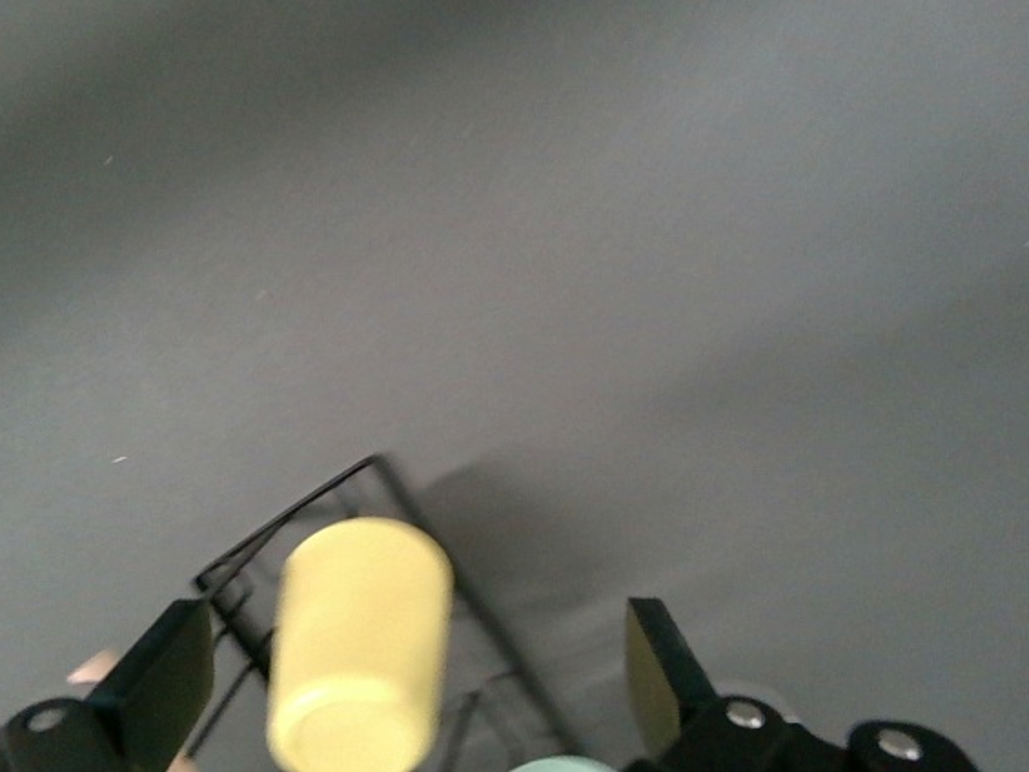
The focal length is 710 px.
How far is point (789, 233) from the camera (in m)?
0.352
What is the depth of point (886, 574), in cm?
37.2
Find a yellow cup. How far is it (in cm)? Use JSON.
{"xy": [354, 674], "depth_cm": 24.6}
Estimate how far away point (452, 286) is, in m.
0.374
